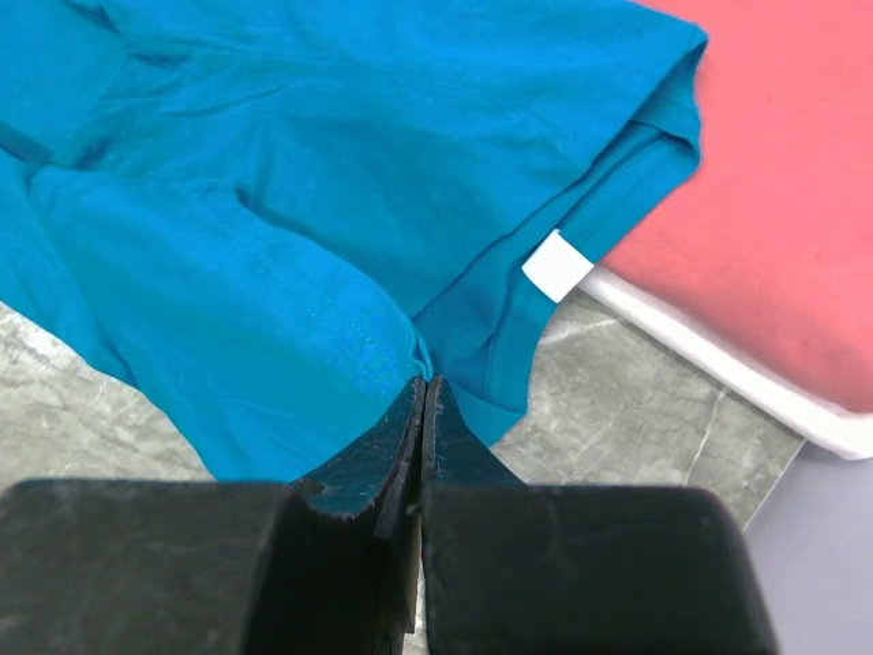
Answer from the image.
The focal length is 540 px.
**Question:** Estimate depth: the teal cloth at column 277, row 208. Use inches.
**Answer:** approximately 10.2 inches

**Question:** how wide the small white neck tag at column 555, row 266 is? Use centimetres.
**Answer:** approximately 2.4 centimetres

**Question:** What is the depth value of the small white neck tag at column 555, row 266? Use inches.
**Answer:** approximately 9.4 inches

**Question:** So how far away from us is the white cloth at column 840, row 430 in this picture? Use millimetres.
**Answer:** approximately 285 millimetres

